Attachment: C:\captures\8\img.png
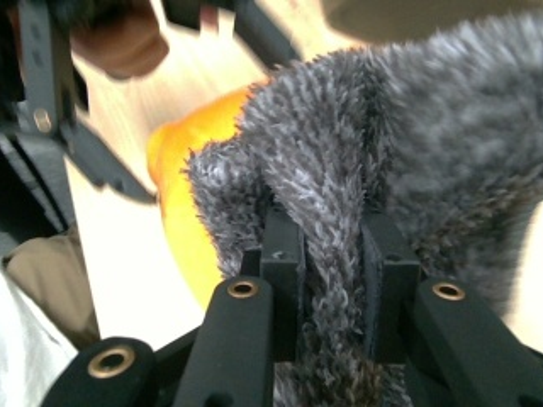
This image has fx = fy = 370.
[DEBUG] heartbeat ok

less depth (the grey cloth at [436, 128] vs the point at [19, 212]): The grey cloth at [436, 128]
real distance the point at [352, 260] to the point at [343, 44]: 302 mm
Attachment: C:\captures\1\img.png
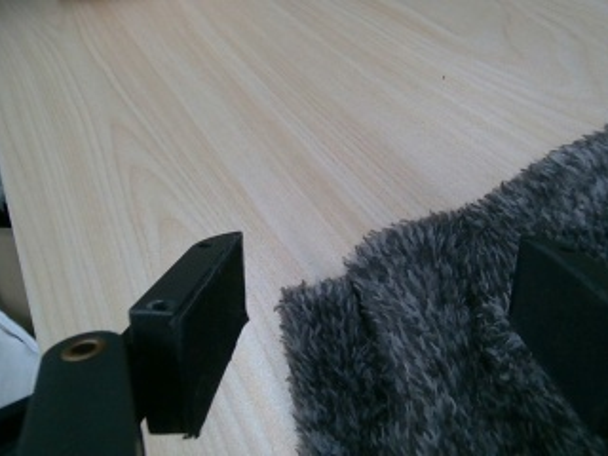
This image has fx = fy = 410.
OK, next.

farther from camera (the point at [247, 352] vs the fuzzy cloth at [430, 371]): The point at [247, 352]
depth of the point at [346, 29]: 213 mm
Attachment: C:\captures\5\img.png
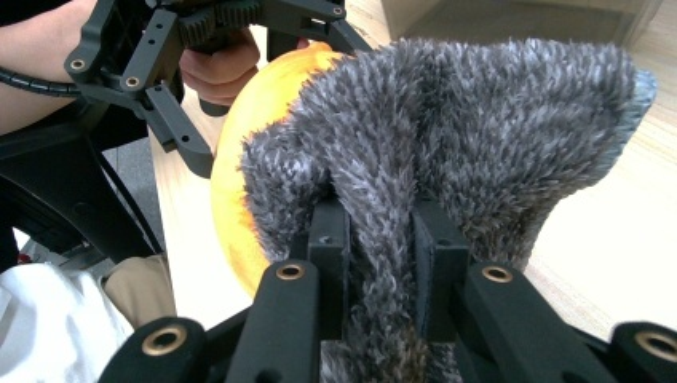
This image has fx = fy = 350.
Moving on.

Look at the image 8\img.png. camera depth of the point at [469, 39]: 74 mm
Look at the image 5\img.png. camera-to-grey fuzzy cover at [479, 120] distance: 83 mm
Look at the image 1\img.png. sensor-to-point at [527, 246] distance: 83 mm
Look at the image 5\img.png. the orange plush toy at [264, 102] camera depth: 130 mm
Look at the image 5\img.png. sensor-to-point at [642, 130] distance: 227 mm
